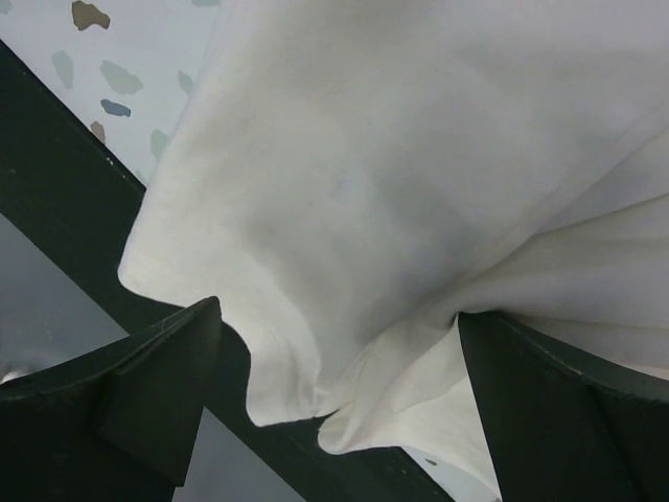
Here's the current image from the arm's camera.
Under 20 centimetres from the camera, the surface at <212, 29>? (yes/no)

Yes

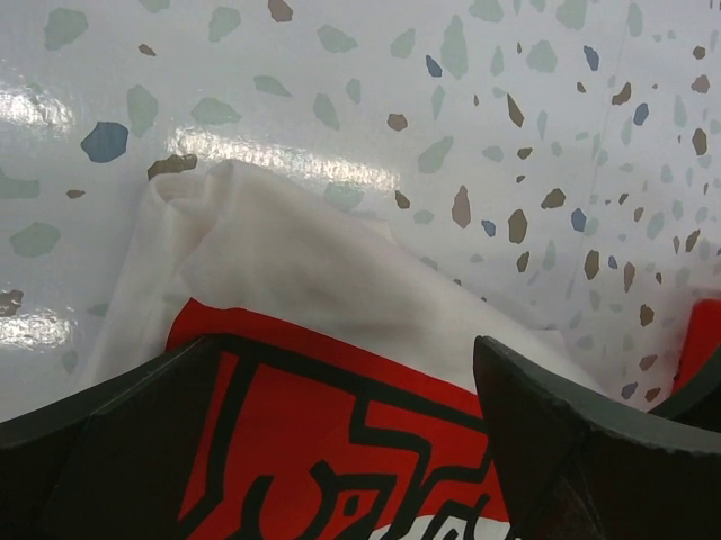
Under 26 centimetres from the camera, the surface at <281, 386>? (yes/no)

Yes

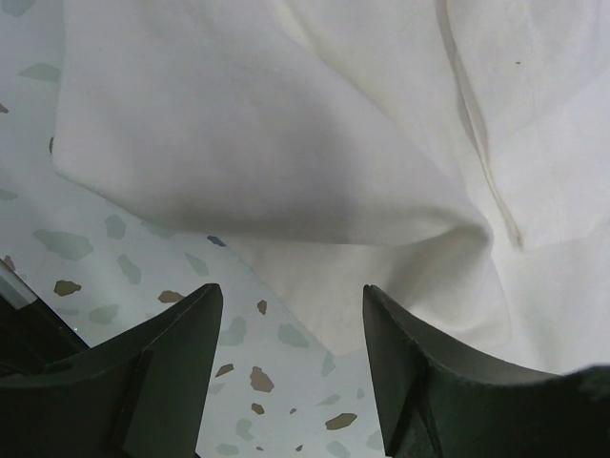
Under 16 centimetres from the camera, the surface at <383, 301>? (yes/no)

Yes

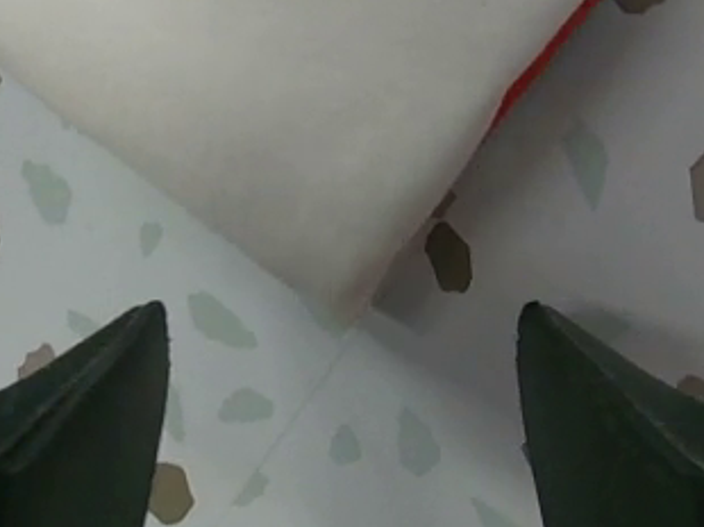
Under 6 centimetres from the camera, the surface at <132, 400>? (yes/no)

No

